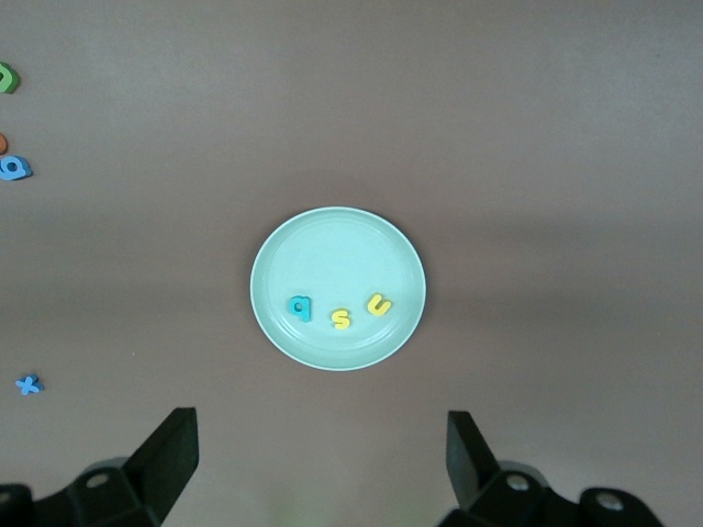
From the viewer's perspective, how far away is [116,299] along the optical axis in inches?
20.26

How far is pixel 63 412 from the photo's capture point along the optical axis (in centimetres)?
56.4

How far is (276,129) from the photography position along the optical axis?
45.4cm

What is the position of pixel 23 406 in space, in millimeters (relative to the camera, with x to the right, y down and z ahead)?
(-441, 189, 562)

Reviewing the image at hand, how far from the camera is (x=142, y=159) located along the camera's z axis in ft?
1.526

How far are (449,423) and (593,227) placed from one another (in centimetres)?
42.2

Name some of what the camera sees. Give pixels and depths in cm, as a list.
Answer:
- green plate (328, 254): 49.2 cm

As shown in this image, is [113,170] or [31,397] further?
[31,397]

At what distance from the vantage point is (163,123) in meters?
0.454

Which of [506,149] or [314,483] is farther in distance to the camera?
[314,483]

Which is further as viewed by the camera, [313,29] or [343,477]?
[343,477]

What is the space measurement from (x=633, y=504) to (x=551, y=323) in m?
0.457

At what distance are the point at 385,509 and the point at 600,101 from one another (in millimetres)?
590

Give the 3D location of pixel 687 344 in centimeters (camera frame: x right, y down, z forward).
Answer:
(41.1, 9.8, 52.0)

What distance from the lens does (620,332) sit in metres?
0.516

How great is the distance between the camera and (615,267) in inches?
19.35

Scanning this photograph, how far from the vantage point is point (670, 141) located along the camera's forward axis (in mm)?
449

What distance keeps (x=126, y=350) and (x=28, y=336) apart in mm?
124
